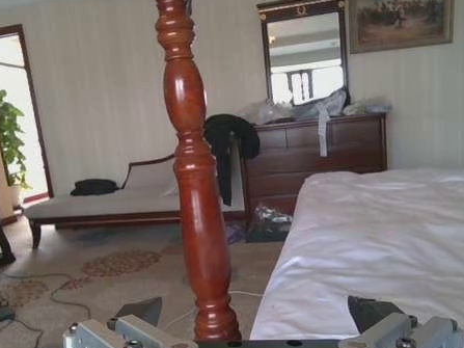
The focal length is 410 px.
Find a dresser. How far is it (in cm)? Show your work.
Pixel: (289, 159)
Endpoints: (243, 174), (386, 162)
Span in pixels = √((386 − 243)² + (174 − 162)²) = 144 px
True span ≈ 113.7 cm
Distance = focal length × true span / span in pixels = 410 × 113.7 / 144 = 323.7 cm
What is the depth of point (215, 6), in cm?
365.1
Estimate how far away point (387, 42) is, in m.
3.421
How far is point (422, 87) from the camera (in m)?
3.455
